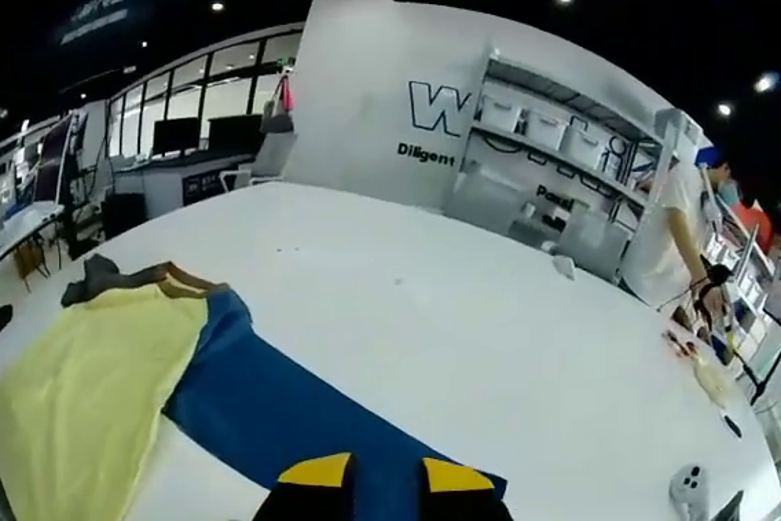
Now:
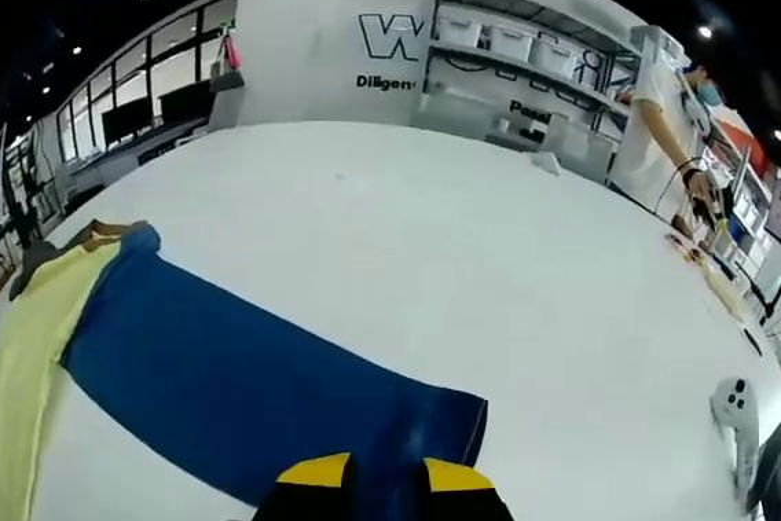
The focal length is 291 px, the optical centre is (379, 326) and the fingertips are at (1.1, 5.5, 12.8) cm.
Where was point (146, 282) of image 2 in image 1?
[242, 354]
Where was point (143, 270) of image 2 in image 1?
[239, 342]
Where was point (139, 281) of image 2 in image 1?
[235, 351]
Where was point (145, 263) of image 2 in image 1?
[240, 336]
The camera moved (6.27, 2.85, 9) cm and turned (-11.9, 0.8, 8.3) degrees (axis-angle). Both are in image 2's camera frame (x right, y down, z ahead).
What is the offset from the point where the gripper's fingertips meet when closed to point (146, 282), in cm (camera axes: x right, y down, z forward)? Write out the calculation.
Match in image 1: (242, 354)
Lens distortion: too large to triangulate
Depth ~ 18.4 cm
Right of the camera ~ -19.6 cm
Down from the camera ~ -3.7 cm
Offset = (right, down, depth) - fingertips = (-19.6, -3.7, 18.4) - (1.1, 5.5, 12.8) = (-20.7, -9.2, 5.6) cm
Between the fingers? no
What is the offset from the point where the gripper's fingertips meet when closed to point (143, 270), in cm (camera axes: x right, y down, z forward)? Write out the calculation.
Match in image 1: (239, 342)
Lens distortion: too large to triangulate
Depth ~ 19.4 cm
Right of the camera ~ -21.2 cm
Down from the camera ~ -5.1 cm
Offset = (right, down, depth) - fingertips = (-21.2, -5.1, 19.4) - (1.1, 5.5, 12.8) = (-22.3, -10.6, 6.6) cm
Between the fingers? no
